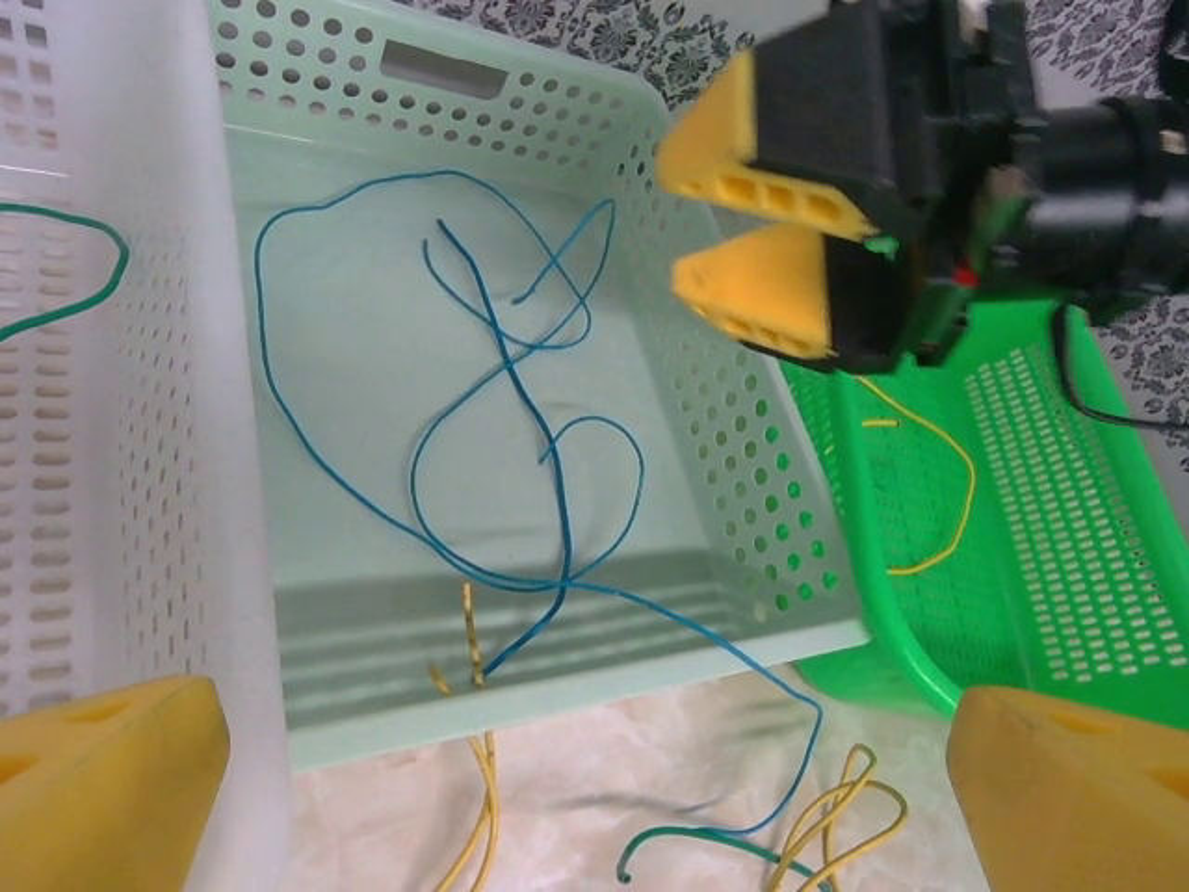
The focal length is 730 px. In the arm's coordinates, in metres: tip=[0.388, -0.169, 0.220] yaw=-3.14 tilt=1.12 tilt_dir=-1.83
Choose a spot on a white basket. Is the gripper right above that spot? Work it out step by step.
White basket: pixel (112, 465)
Going straight down, the gripper lands at: (297, 855)
Error right in the image ≈ -0.092 m
Error up in the image ≈ 0.113 m
Image right, in the arm's axes = (cos(yaw), sin(yaw)) = (cos(-3.14), sin(-3.14)) = (-1.000, -0.002)
Image up, in the arm's axes = (-sin(yaw), cos(yaw)) = (0.002, -1.000)
Move = error right · image right + error up · image up = -0.092 · (-1.000, -0.002) + 0.113 · (0.002, -1.000) = (0.092, -0.113) m
Goal = tip + move = (0.388, -0.169) + (0.092, -0.113) = (0.480, -0.282) m
Distance to move = √(0.092² + (-0.113)²) = 0.146 m
Lined up (within 0.02 m)? 0.146 ≥ 0.02, so no
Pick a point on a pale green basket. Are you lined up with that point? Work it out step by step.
Pale green basket: pixel (558, 112)
Going straight down, the gripper lands at: (297, 855)
Error right in the image ≈ 0.051 m
Error up in the image ≈ 0.376 m
Image right, in the arm's axes = (cos(yaw), sin(yaw)) = (cos(-3.14), sin(-3.14)) = (-1.000, -0.002)
Image up, in the arm's axes = (-sin(yaw), cos(yaw)) = (0.002, -1.000)
Move = error right · image right + error up · image up = 0.051 · (-1.000, -0.002) + 0.376 · (0.002, -1.000) = (-0.050, -0.376) m
Goal = tip + move = (0.388, -0.169) + (-0.050, -0.376) = (0.338, -0.545) m
Distance to move = √((-0.050)² + (-0.376)²) = 0.379 m
Lined up (within 0.02 m)? 0.379 ≥ 0.02, so no
